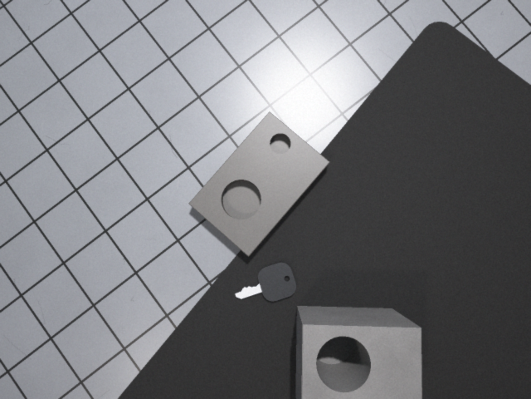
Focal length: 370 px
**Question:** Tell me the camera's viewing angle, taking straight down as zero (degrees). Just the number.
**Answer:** 5

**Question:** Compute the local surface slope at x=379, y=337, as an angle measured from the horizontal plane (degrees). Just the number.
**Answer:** 0

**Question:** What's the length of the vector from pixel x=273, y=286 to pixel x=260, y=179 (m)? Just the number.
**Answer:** 0.077

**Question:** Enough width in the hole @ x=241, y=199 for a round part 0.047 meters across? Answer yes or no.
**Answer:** No

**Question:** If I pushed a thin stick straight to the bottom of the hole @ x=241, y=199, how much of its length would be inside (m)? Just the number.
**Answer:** 0.009

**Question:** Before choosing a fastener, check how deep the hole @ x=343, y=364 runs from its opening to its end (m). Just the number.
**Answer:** 0.045

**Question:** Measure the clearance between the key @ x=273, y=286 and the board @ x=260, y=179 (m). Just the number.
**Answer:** 0.013

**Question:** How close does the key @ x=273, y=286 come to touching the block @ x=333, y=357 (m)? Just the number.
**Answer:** 0.009

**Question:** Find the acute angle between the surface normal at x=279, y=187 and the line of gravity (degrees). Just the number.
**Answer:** 0

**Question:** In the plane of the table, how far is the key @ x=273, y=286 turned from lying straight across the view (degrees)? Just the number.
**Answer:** 18

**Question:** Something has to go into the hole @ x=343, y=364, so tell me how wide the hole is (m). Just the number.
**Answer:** 0.031

